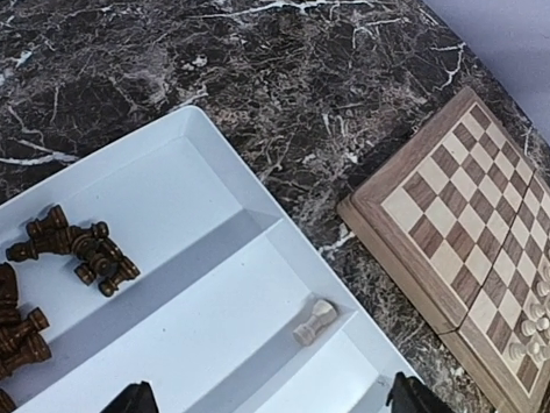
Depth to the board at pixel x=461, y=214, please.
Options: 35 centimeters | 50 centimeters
35 centimeters
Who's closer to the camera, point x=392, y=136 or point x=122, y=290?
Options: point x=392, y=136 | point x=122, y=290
point x=122, y=290
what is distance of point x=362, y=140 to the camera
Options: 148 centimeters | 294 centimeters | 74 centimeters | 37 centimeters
37 centimeters
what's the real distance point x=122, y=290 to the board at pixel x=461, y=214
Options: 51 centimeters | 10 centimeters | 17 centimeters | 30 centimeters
30 centimeters
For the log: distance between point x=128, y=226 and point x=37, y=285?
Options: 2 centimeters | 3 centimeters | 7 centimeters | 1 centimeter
7 centimeters
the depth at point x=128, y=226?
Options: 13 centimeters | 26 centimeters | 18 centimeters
26 centimeters
